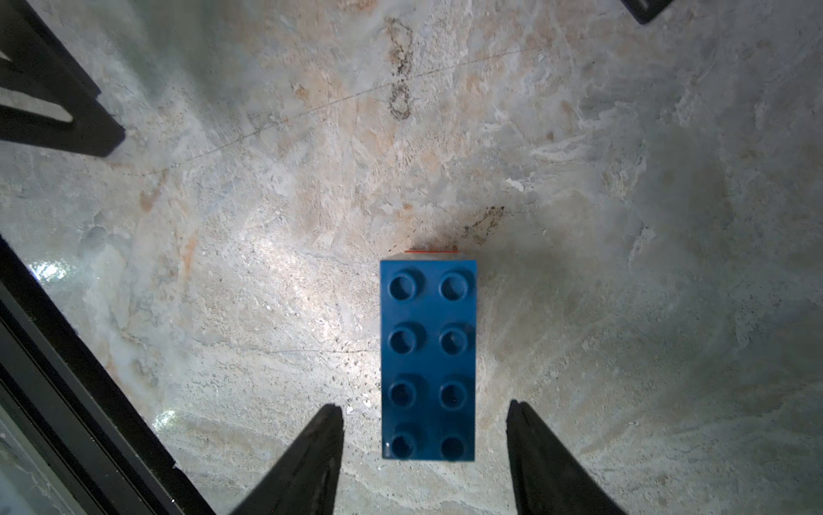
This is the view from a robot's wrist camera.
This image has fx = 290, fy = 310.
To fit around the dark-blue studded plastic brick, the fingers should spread 3.3cm.
